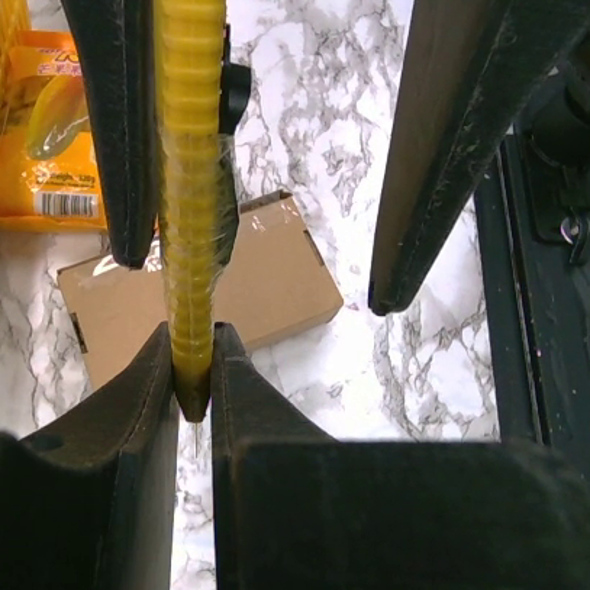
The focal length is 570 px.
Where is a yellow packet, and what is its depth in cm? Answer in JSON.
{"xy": [38, 186], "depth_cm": 41.0}
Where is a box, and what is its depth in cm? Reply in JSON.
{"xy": [277, 290], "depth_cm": 39.7}
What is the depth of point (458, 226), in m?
0.484
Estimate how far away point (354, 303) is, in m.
0.453
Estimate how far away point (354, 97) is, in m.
0.531
